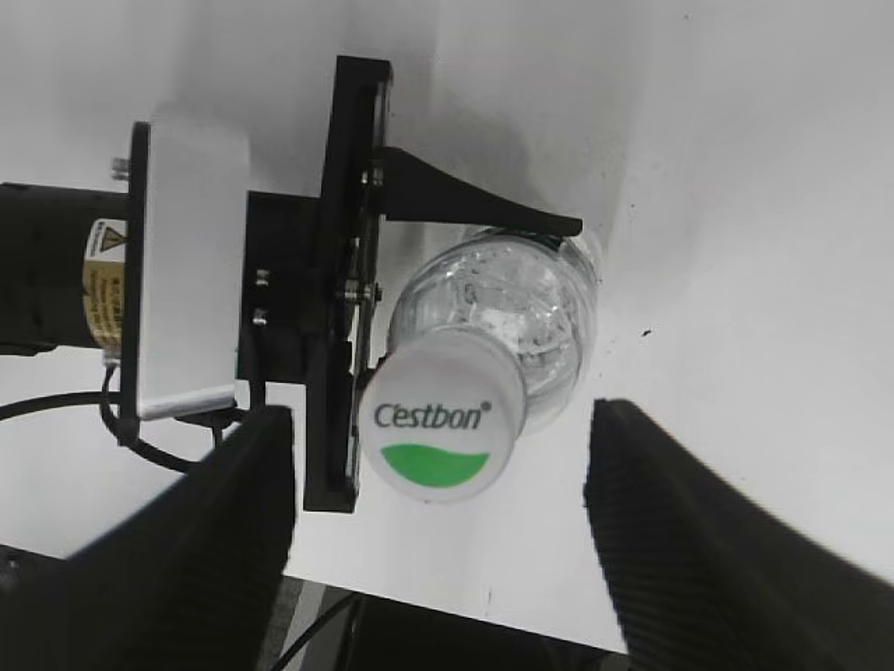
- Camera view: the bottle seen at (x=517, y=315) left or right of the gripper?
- Right
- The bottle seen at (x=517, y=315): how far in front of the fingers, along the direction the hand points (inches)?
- About 2.4 in
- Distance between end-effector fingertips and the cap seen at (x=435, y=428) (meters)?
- About 0.005 m
